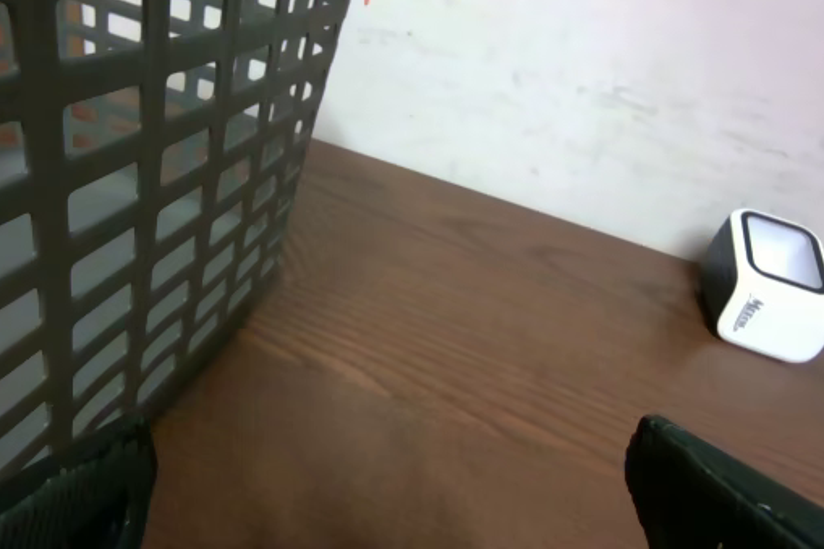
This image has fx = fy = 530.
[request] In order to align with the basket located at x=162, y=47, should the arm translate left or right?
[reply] left
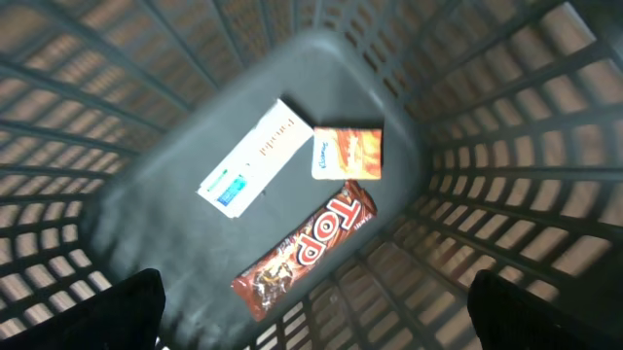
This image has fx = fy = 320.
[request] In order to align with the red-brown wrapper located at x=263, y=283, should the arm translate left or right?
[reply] left
